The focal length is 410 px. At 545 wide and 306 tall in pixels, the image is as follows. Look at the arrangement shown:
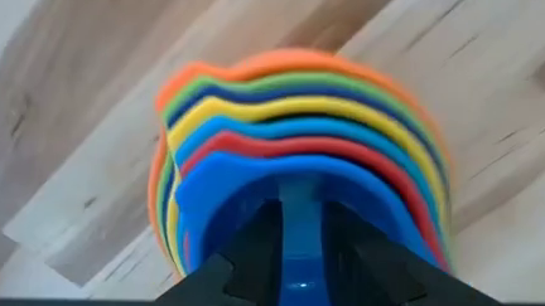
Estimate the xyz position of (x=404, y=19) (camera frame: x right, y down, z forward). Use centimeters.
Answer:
(4.8, -4.9, 14.8)

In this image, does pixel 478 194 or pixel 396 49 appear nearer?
pixel 396 49

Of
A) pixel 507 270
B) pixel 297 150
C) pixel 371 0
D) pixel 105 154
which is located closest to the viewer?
pixel 297 150

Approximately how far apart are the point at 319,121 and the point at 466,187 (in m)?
0.11

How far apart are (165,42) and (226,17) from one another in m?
0.02

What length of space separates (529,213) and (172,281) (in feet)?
0.54

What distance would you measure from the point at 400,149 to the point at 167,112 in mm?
58

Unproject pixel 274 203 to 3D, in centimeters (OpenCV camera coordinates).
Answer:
(0.0, 1.2, 10.2)

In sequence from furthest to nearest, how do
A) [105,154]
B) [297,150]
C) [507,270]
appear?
[507,270]
[105,154]
[297,150]

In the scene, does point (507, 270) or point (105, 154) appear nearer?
point (105, 154)

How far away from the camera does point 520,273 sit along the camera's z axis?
0.19 metres

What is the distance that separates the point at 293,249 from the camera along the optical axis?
0.11 metres

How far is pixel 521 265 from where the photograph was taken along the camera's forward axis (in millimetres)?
189

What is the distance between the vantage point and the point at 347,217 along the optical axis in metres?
0.09

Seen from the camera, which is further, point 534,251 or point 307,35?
point 534,251

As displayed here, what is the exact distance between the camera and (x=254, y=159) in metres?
0.09

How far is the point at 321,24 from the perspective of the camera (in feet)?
0.49

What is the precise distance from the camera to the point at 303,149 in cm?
9.3

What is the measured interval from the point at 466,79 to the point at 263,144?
102mm

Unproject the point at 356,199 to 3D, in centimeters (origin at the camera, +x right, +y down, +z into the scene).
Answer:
(2.0, 1.1, 9.8)

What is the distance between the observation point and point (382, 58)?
0.501 feet

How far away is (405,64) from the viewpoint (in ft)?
0.51

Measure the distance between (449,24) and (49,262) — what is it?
0.20 meters
